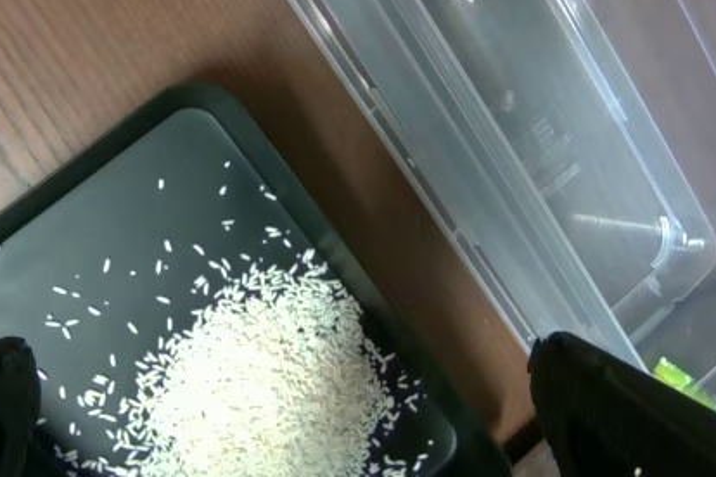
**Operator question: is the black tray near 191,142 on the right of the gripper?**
No

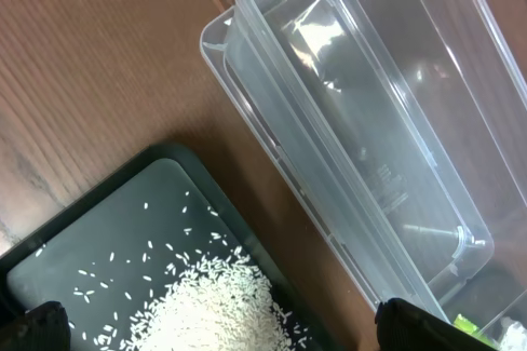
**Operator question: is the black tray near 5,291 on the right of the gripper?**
No

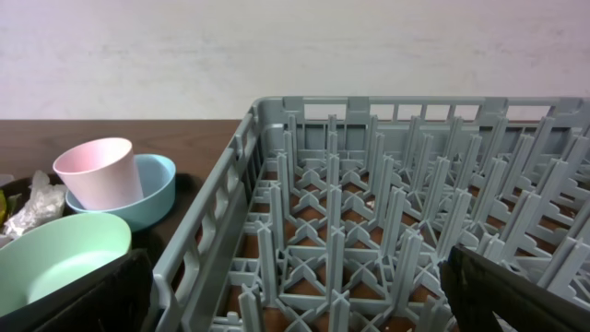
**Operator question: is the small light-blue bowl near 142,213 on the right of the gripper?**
No

